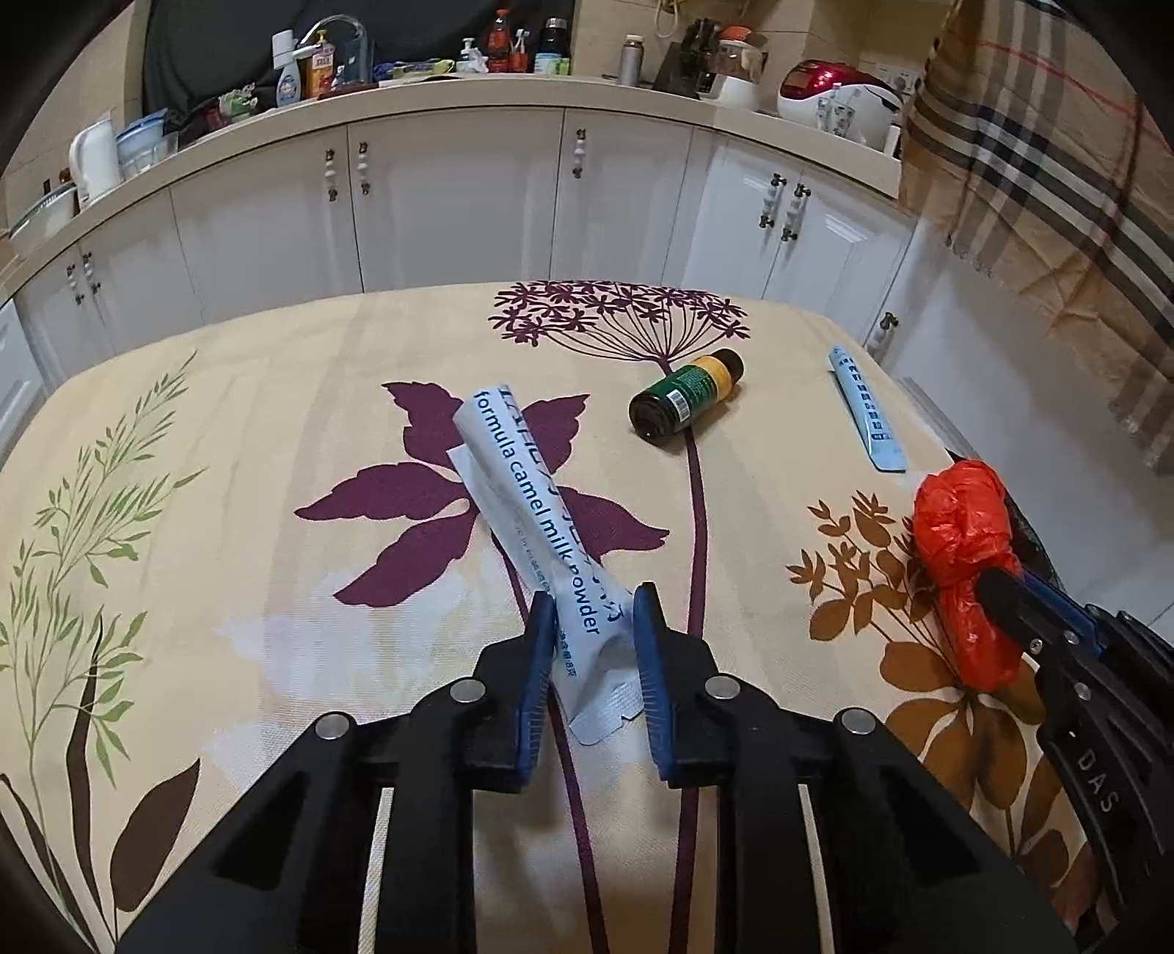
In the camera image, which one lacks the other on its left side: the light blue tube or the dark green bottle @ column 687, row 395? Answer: the dark green bottle
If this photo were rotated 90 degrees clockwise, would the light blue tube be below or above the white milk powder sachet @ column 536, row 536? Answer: below
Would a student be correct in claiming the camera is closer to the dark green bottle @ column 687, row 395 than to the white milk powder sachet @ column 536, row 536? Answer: no
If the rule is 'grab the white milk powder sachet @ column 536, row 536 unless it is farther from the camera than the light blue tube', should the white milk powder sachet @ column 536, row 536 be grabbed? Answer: yes
